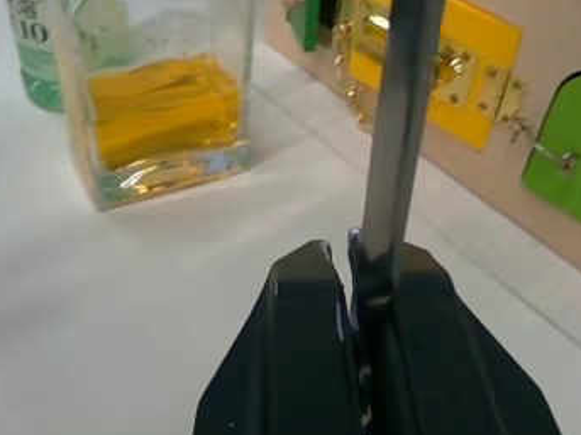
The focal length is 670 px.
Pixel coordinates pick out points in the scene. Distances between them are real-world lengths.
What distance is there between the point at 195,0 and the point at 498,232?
19.4 centimetres

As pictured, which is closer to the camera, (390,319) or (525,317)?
(390,319)

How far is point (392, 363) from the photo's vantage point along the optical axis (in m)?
0.067

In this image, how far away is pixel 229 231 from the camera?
0.342 m

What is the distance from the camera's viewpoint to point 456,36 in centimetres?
34.3

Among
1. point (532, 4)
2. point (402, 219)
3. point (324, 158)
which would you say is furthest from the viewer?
point (324, 158)

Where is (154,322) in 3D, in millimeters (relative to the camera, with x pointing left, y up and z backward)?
(60, -46, -293)

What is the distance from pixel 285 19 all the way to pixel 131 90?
17.3cm

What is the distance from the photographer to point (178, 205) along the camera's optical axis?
13.88 inches

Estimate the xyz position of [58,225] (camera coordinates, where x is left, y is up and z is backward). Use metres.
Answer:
(0.117, -0.004, -0.332)

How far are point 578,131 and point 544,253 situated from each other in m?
0.069

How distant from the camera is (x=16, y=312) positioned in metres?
0.289

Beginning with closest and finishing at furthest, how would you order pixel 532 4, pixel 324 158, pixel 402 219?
pixel 402 219, pixel 532 4, pixel 324 158

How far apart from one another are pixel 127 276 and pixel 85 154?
68 millimetres

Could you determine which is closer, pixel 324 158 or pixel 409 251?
pixel 409 251

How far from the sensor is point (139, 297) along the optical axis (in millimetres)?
303

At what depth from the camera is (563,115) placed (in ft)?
1.024

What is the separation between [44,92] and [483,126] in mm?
255

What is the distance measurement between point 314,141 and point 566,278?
161 millimetres

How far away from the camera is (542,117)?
323 mm

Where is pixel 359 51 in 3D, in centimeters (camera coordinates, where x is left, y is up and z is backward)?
(-4.1, 9.9, -39.7)

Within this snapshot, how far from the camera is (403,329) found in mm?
70

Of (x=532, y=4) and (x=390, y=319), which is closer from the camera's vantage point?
(x=390, y=319)
